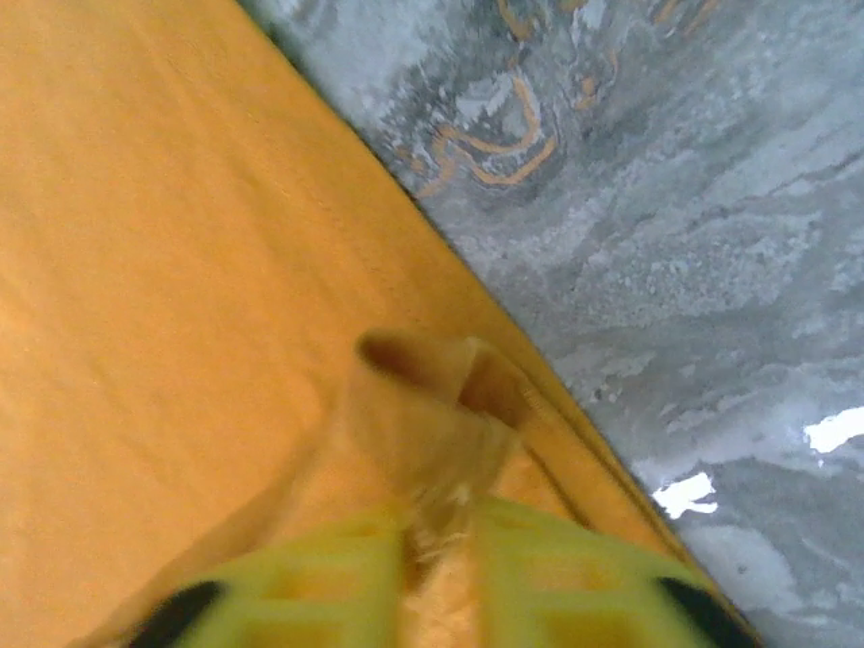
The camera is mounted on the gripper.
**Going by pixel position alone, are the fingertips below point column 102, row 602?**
No

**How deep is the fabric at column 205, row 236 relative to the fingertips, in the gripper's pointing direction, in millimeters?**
About 57 millimetres

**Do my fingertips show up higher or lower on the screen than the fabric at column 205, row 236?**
Lower

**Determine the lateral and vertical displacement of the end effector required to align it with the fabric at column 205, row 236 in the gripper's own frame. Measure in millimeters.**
57 millimetres to the left, 36 millimetres up

